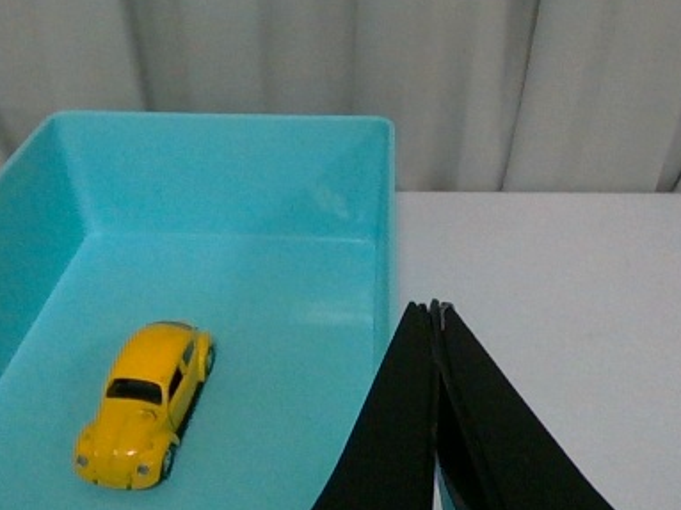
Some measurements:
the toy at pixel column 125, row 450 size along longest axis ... 9.1cm
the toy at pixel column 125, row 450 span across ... 4.4cm
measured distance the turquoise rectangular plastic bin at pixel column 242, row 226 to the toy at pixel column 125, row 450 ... 21.2cm
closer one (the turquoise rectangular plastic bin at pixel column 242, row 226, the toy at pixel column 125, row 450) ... the toy
